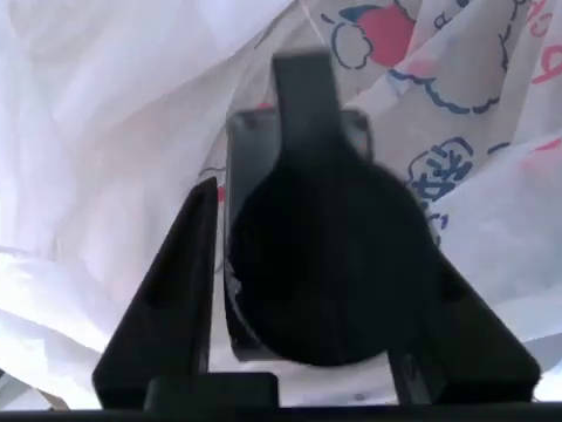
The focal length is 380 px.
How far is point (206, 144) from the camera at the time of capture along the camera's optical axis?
18.7 cm

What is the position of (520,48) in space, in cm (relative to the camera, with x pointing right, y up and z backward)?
(11.3, 7.7, -18.8)

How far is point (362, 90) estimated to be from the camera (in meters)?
0.202

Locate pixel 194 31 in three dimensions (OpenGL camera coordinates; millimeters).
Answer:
(-41, 86, -179)

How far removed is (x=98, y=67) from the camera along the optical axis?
0.160 m

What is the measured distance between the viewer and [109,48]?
0.161 meters

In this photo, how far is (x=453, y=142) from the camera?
0.192 meters

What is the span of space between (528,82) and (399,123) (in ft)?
0.181

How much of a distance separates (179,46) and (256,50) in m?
0.039

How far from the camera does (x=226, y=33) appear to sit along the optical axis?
0.608ft

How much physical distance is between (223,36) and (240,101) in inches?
1.25

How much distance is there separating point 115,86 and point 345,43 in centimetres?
12.1

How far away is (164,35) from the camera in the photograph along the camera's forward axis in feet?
0.568

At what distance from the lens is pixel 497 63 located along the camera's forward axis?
0.198 meters

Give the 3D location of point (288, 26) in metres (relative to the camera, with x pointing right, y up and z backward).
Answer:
(0.004, 0.096, -0.199)

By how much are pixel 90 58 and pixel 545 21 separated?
203 mm

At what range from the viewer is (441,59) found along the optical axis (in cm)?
20.3

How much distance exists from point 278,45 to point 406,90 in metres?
0.071
